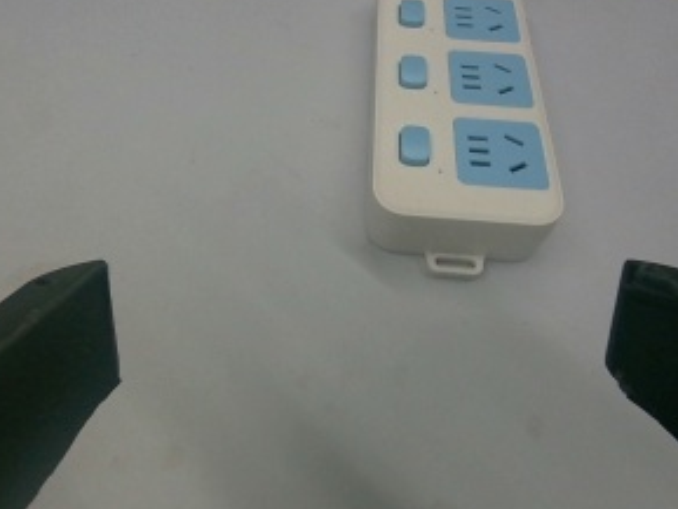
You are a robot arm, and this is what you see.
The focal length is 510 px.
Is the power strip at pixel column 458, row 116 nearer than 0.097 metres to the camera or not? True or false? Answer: false
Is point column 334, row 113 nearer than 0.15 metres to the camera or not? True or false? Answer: false
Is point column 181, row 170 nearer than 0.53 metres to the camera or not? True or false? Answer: true
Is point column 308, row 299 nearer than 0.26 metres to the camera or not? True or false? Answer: true
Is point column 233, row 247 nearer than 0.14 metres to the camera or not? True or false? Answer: false
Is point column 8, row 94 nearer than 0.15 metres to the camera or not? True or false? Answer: false
